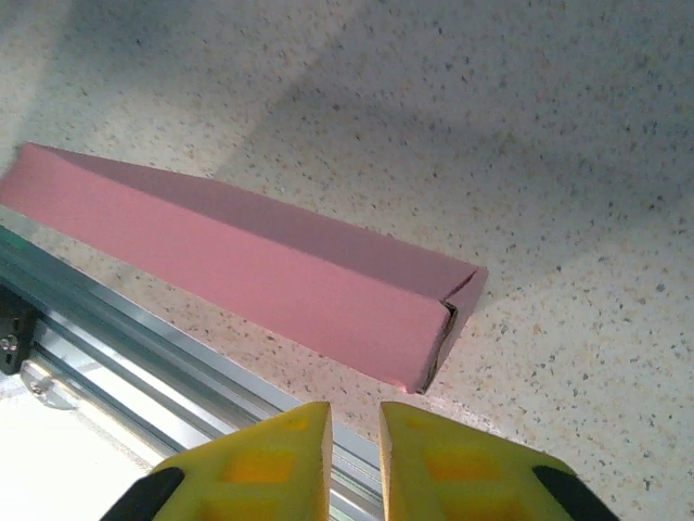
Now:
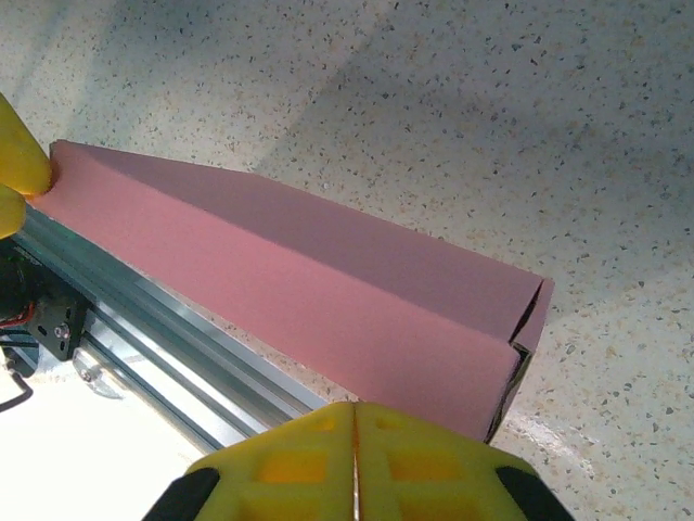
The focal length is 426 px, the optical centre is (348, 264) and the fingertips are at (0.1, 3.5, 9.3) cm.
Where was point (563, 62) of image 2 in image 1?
[488, 80]
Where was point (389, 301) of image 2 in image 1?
[344, 270]
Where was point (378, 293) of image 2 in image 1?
[334, 264]
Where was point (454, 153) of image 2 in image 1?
[399, 159]
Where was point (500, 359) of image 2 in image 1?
[433, 316]
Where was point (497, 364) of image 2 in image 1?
[430, 320]
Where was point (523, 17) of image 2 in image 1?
[453, 41]
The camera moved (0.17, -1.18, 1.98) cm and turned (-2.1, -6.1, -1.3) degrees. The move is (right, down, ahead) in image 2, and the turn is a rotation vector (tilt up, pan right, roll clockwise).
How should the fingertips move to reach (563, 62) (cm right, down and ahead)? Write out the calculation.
Same point in image 1: (488, 80)
Lens distortion: small, but the shift is too small to rely on once the turn is undone
Depth by eye ≈ 19.9 cm
Right of the camera ≈ 10.2 cm
Down from the camera ≈ -9.6 cm
From the fingertips = (right, down, depth) - fingertips = (10.2, -9.6, 19.9) - (0.1, 3.5, 9.3) = (10.1, -13.1, 10.6) cm
Between the fingers? no
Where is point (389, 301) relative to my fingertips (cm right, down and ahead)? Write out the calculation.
Same point in image 1: (344, 270)
Lens distortion: small
With the camera's turn undone = (344, 270) rotated by (2.1, 6.1, 1.3) degrees = (390, 255)
Parallax in y = 255 - 301 = -46 px
Pixels from centre = 255 - 264 = -9 px
Depth = (focal length × move down - pixels from centre × move ahead) / parallax = (426 × (-1.18) - (-9) × 1.98) / (-46) = (-502.68 - (-17.82)) / (-46) = -484.86 / (-46) = 10.5 cm
Right of the camera = (x - centre x) × depth / focal length = (389 - 348) × 10.5 / 426 = 1.0 cm
Down from the camera = (y - centre y) × depth / focal length = (301 - 264) × 10.5 / 426 = 0.9 cm
From the fingertips = (right, down, depth) - fingertips = (1.0, 0.9, 10.5) - (0.1, 3.5, 9.3) = (0.9, -2.6, 1.2) cm
Between the fingers? no
